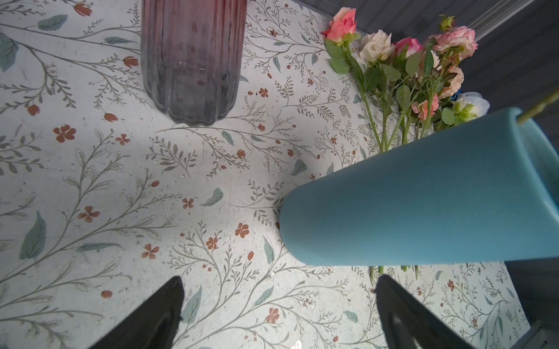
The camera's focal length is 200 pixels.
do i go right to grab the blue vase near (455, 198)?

Yes

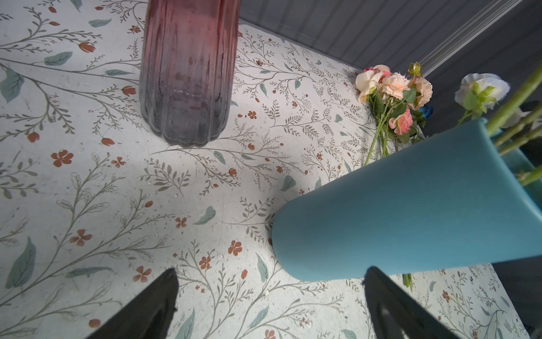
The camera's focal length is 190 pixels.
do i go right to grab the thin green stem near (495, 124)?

Yes

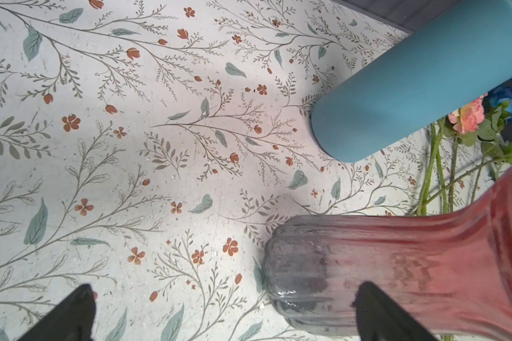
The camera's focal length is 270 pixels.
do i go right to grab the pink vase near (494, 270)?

Yes

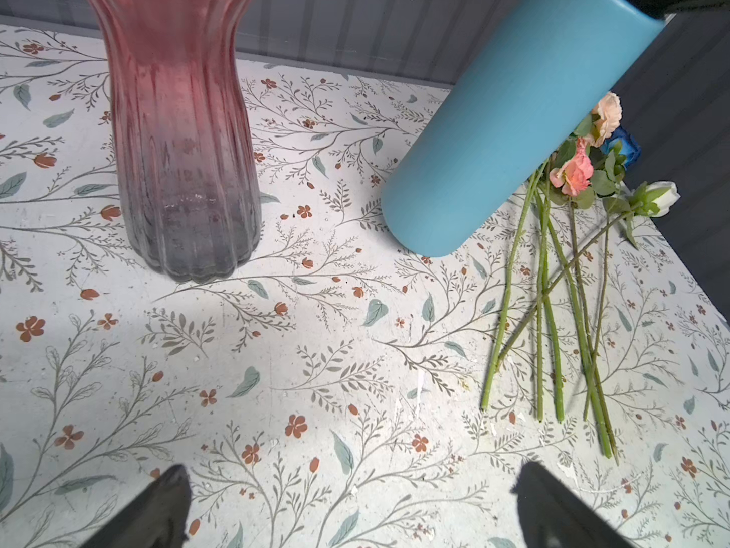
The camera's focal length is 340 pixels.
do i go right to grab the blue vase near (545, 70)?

Yes

